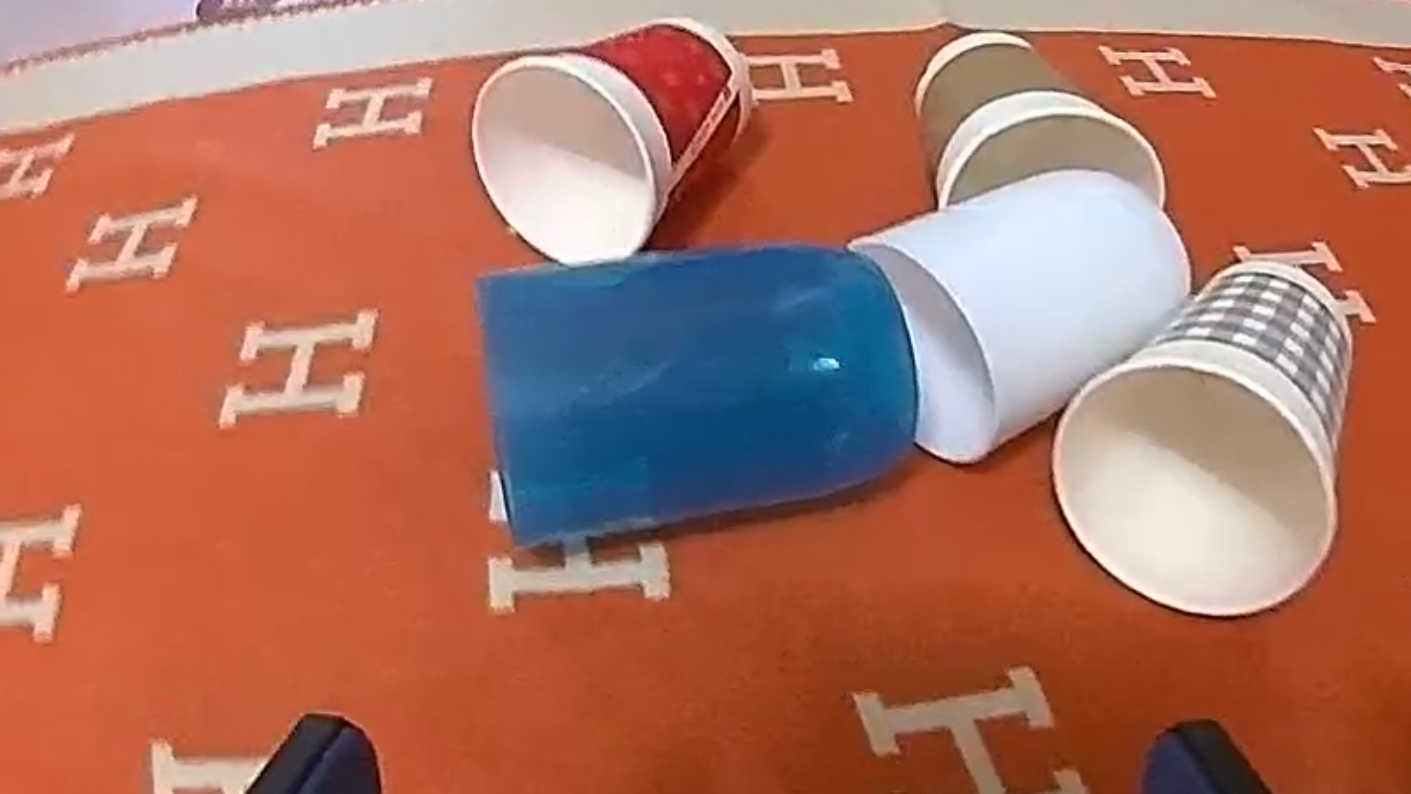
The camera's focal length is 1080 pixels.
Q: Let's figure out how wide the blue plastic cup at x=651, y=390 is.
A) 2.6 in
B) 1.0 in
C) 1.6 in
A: A) 2.6 in
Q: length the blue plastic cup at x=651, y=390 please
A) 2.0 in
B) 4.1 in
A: B) 4.1 in
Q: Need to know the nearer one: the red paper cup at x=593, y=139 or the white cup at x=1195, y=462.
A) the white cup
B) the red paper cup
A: A) the white cup
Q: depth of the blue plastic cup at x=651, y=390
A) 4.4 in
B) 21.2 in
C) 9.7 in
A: C) 9.7 in
